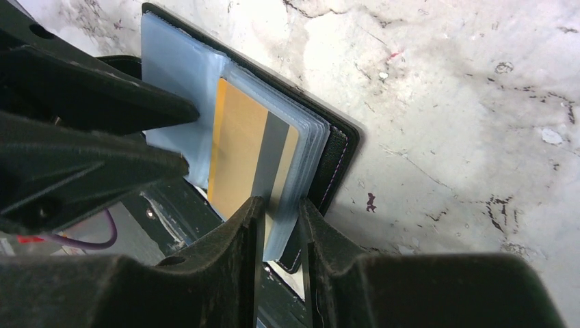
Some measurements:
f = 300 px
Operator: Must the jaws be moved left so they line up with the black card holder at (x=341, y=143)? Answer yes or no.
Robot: no
